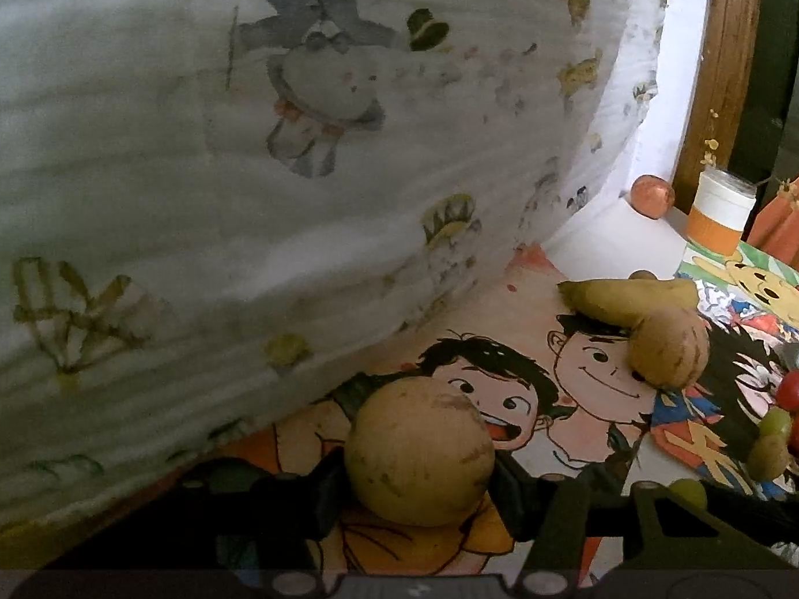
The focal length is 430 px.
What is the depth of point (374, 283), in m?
0.14
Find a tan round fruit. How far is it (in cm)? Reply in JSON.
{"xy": [420, 456], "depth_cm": 12.2}
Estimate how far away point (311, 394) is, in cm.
16.6
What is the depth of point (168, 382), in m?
0.11
